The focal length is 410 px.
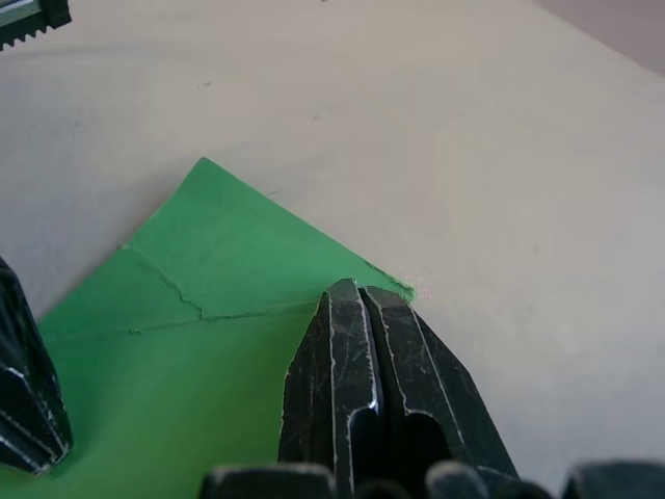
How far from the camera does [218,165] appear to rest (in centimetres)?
13.2

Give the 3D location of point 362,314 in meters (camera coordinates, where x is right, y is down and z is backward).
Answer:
(0.005, 0.012, -0.075)

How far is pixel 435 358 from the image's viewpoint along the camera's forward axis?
0.067 meters

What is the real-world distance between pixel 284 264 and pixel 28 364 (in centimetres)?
5.9

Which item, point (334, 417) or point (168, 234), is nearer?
point (334, 417)

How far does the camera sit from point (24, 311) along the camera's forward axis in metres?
0.083

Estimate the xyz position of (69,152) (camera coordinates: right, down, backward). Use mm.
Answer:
(-90, -32, -136)

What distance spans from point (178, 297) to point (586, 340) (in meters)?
0.103

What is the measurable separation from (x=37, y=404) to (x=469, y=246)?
108mm

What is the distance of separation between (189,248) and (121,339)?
0.095ft

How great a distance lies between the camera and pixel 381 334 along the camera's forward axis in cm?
7.1

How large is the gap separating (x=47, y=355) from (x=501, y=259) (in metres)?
0.113

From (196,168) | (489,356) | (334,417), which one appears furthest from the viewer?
(196,168)

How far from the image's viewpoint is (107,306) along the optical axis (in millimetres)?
102

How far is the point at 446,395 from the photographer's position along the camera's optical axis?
0.060 meters

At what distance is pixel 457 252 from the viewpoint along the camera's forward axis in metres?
0.116

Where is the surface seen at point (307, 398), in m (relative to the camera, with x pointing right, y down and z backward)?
(-0.004, 0.023, -0.061)

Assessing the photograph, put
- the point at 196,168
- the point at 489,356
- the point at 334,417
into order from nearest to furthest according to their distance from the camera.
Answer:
the point at 334,417 < the point at 489,356 < the point at 196,168

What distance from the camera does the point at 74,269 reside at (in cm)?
10.9

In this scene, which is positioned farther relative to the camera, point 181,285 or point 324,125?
point 324,125

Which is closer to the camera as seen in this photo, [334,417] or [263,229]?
[334,417]

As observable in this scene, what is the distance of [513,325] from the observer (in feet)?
0.335

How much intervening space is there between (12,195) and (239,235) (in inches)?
2.92
